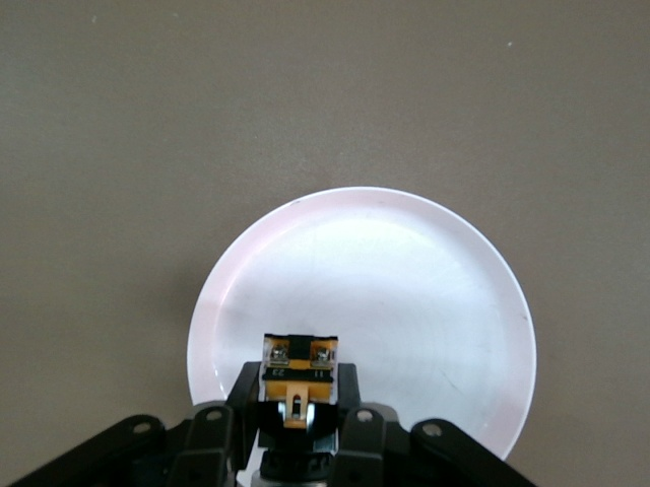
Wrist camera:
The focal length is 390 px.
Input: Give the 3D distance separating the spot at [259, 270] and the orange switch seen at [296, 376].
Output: Around 8.6cm.
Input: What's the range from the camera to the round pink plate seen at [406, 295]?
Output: Around 21.5cm.
